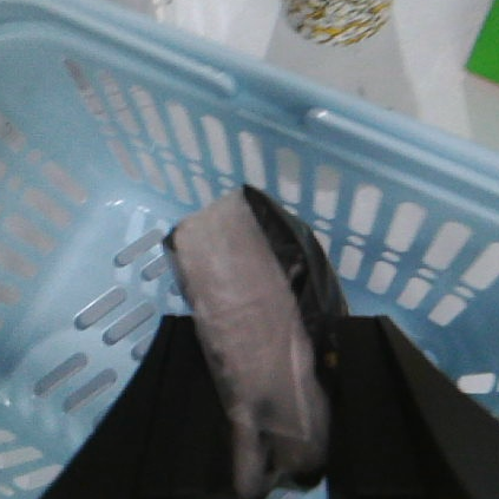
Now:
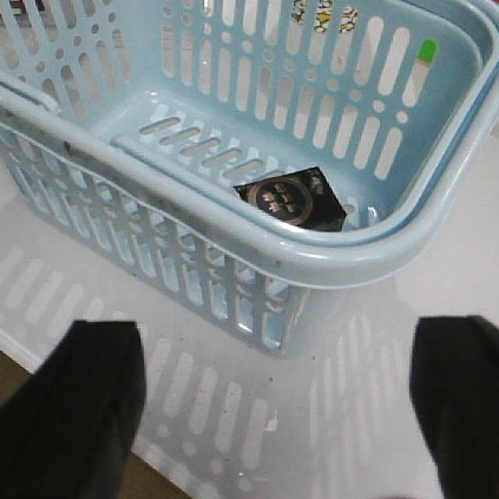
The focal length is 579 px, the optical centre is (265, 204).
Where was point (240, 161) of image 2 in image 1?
hidden
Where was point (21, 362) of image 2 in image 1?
out of view
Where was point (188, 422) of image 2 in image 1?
out of view
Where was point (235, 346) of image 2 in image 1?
out of view
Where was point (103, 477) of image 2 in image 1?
on the gripper
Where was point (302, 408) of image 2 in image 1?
out of view
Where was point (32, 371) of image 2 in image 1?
out of view
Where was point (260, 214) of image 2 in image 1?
out of view
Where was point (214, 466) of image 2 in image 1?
out of view
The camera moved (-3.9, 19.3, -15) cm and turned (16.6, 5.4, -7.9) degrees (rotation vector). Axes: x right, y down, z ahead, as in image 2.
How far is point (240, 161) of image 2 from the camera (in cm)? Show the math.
In image 1: hidden, so can't triangulate
Estimated depth ≈ 49.1 cm
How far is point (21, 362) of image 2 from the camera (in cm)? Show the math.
In image 1: out of view, so can't triangulate
Estimated depth ≈ 38.6 cm
